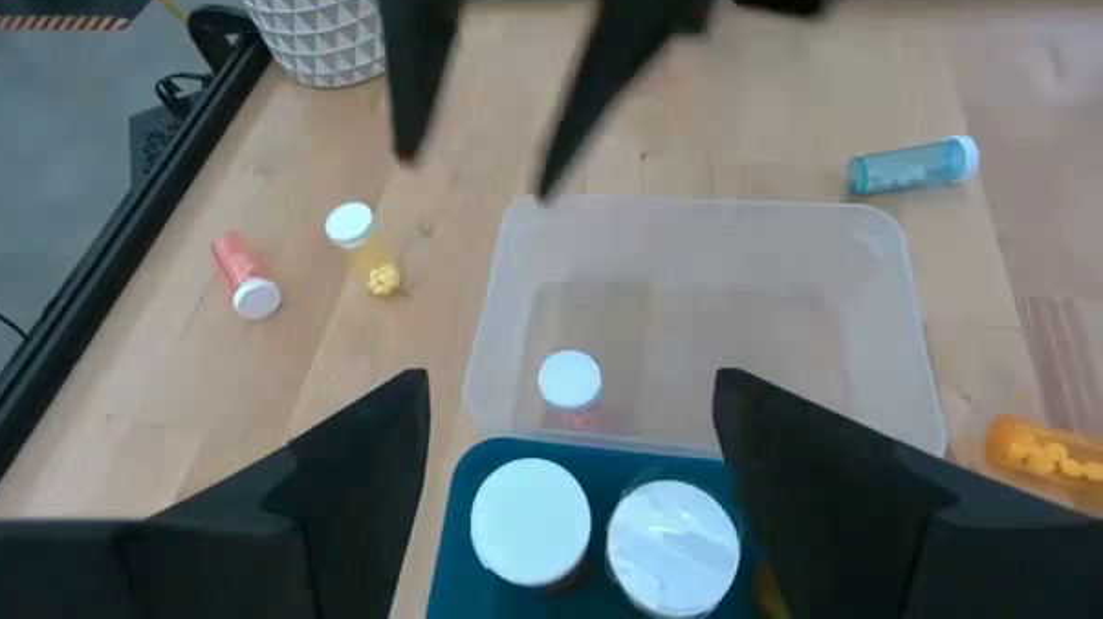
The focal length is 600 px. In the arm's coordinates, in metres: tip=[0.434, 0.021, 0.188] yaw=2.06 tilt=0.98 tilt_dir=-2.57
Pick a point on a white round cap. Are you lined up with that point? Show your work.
White round cap: pixel (530, 508)
Where the gripper would land if lowered vertically: (596, 561)
Error right in the image: about -0.022 m
Error up in the image: about 0.015 m
Image right, in the arm's axes = (cos(yaw), sin(yaw)) = (cos(2.06), sin(2.06)) = (-0.470, 0.883)
Image up, in the arm's axes = (-sin(yaw), cos(yaw)) = (-0.883, -0.470)
Move = error right * image right + error up * image up = -0.022 * (-0.470, 0.883) + 0.015 * (-0.883, -0.470) = (-0.003, -0.026) m
Target = tip + move = (0.434, 0.021) + (-0.003, -0.026) = (0.431, -0.005) m
Length of the move = sqrt((-0.003)^2 + (-0.026)^2) = 0.026 m
Lined up (within 0.02 m)? 0.026 >= 0.02, so no
